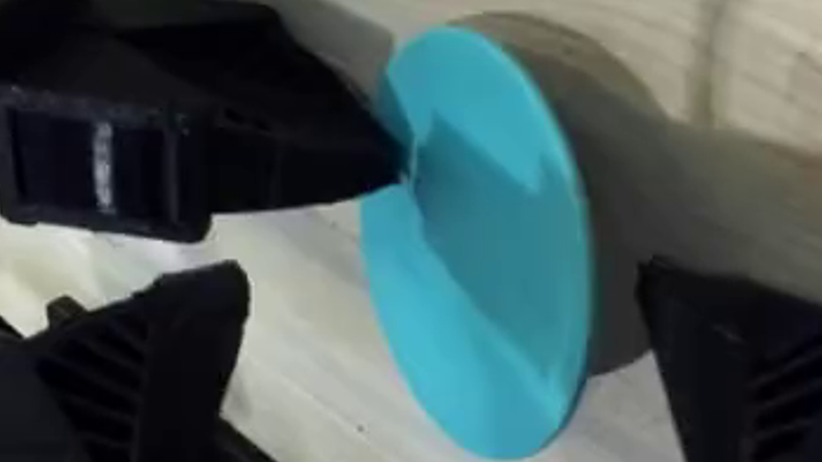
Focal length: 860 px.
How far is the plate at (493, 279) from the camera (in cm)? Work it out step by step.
Real size ≈ 11.1 cm
Opposite edges: (478, 34), (478, 453)
Apparent size = 453 − 34 = 419 px
Depth = focal length × real size / apparent size = 860 × 11.1 / 419 = 22.8 cm
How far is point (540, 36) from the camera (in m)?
0.220
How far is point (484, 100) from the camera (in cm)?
21.1
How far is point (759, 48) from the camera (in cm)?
18.8
